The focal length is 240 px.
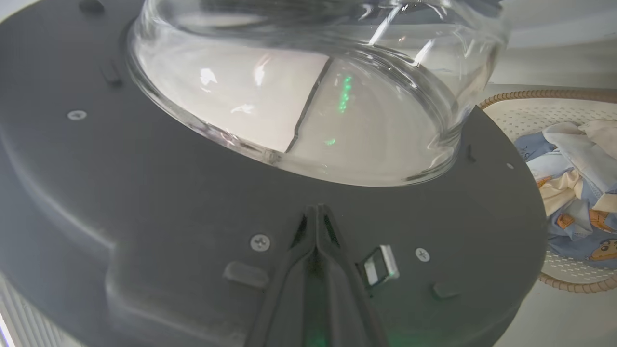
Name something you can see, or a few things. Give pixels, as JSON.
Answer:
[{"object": "washing machine door", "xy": [145, 193]}]

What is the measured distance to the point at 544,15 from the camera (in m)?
0.241

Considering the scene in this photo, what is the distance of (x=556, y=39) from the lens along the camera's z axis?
0.265 metres
